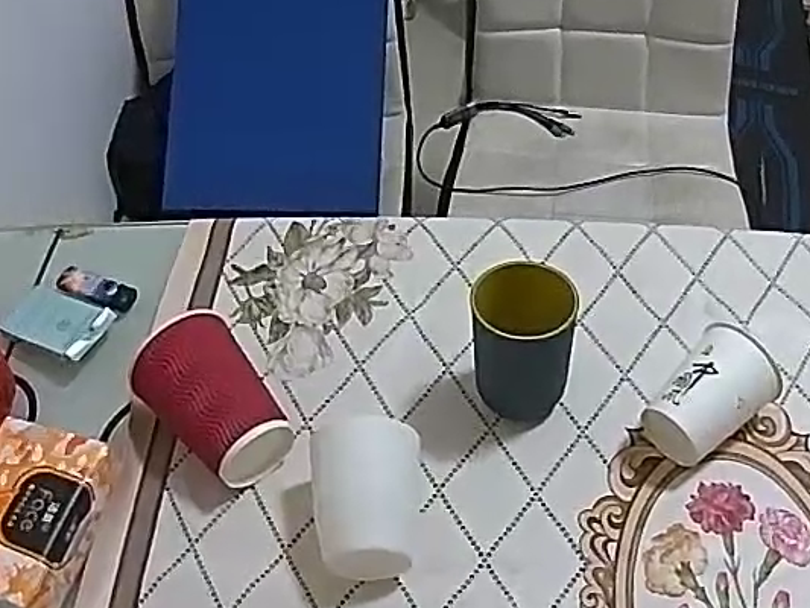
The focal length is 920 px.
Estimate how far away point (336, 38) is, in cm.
116.7
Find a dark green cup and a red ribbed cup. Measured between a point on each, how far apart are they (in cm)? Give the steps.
Dark green cup: at (522, 335), depth: about 65.3 cm
Red ribbed cup: at (208, 399), depth: about 61.9 cm
Gap across the image: about 22.2 cm
Depth gap = 65.3 - 61.9 = 3.4 cm
Straight-line distance = sqrt(gap across the image^2 + depth gap^2) = sqrt(22.2^2 + 3.4^2) = 22.5 cm
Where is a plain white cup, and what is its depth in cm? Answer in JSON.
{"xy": [362, 494], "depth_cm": 59.1}
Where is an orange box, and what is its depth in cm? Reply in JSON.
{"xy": [18, 523], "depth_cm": 57.9}
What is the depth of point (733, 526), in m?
0.616
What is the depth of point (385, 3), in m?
1.161
